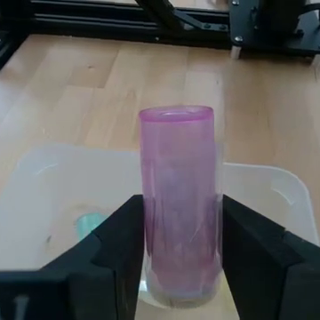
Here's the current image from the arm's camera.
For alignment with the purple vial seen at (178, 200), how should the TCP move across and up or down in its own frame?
The gripper is lined up with the purple vial seen at (178, 200) once it moves 0.004 metres left and 0.013 metres up.
